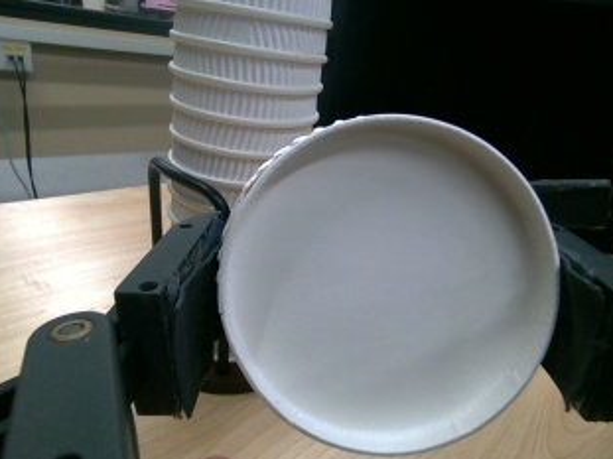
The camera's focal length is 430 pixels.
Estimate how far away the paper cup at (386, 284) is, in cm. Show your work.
Real size ~ 6.7 cm
Endpoints: (219, 284), (556, 284)
Apparent size = 556 - 219 = 337 px
Distance from the camera = focal length * real size / apparent size = 430 * 6.7 / 337 = 8.5 cm
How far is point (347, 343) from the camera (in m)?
0.09
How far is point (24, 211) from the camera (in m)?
0.41
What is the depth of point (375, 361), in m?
0.09
